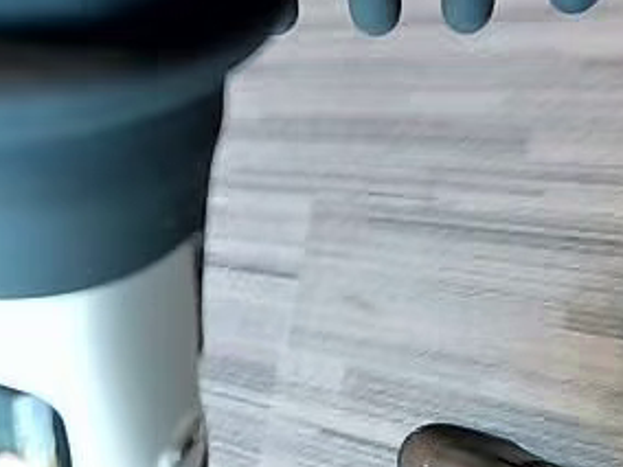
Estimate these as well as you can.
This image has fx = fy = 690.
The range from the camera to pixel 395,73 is 75 centimeters.
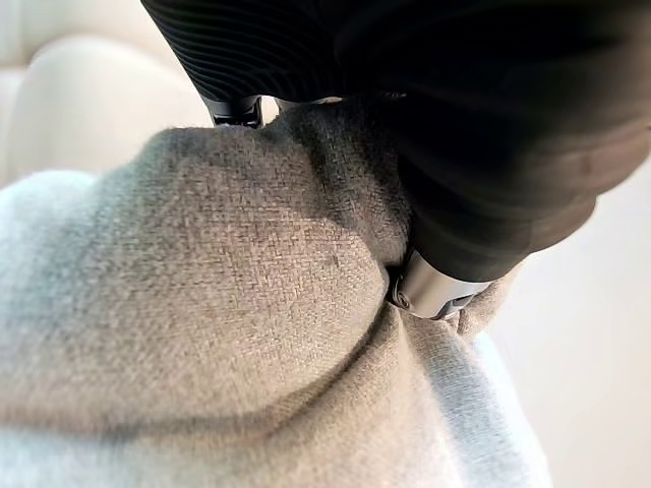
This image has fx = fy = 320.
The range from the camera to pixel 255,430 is 7 centimeters.
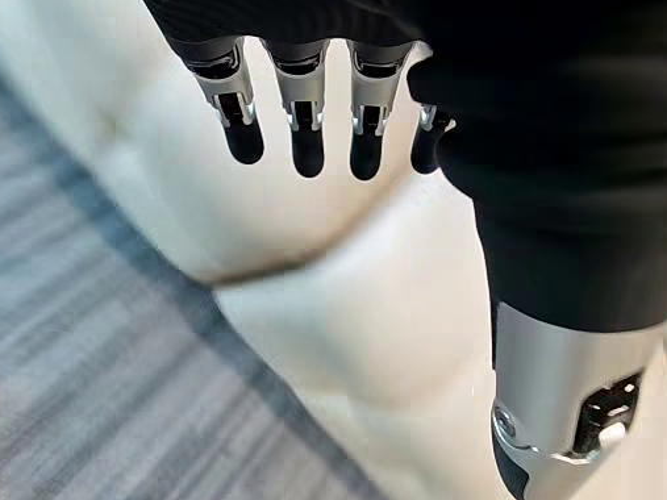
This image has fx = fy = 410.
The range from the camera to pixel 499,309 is 7 centimeters.
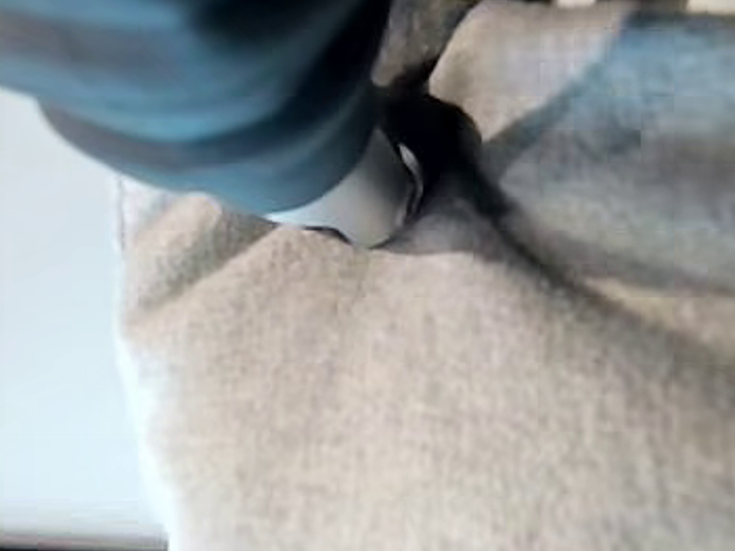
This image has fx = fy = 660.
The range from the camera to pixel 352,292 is 11 centimeters.
